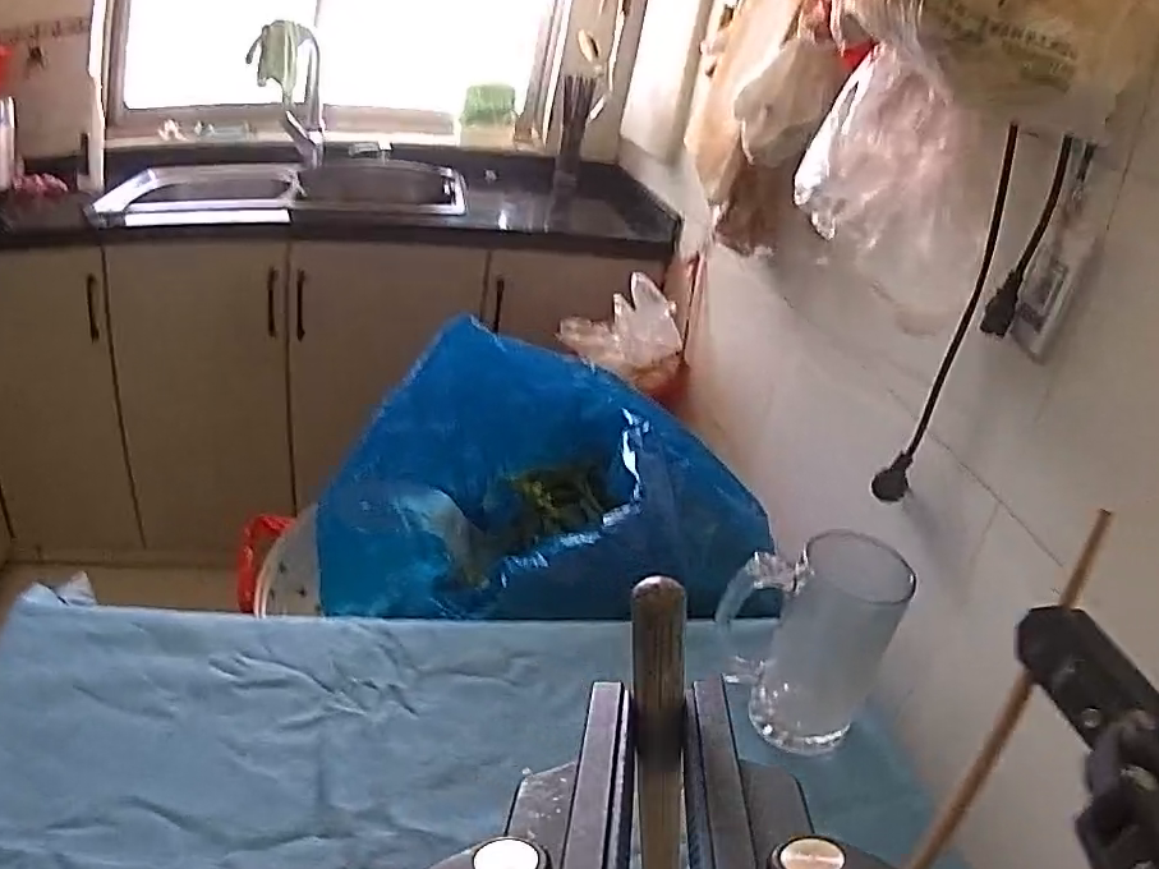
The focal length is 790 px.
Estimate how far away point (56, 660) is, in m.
0.448
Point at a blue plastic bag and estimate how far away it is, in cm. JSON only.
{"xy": [421, 515], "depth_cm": 77.7}
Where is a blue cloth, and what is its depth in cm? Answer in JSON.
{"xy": [143, 775], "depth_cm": 40.3}
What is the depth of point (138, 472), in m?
1.366
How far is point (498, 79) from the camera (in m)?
1.715
